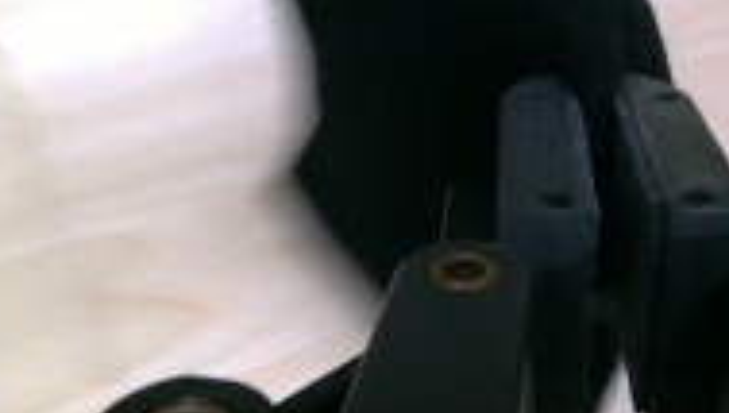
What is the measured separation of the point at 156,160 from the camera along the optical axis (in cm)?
21.5

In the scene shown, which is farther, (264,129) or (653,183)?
(264,129)

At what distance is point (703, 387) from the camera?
3.33 inches

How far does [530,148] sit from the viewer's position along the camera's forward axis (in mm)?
97

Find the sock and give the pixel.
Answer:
(487, 9)

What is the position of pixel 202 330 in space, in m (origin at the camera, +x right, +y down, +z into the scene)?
(-0.037, 0.029, 0.215)

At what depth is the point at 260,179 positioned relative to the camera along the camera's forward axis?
0.21 metres

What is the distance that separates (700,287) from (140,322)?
0.16m

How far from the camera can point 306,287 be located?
0.21 m

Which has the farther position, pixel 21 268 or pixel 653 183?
pixel 21 268

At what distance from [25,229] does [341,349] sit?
81 mm

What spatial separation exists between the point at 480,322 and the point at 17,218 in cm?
17.4

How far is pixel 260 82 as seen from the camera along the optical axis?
212 mm

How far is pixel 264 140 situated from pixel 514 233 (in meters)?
0.13

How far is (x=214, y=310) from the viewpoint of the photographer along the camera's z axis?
0.21 m

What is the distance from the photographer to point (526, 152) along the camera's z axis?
0.10m

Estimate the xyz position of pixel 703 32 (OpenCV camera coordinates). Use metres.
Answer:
(0.086, -0.044, 0.198)
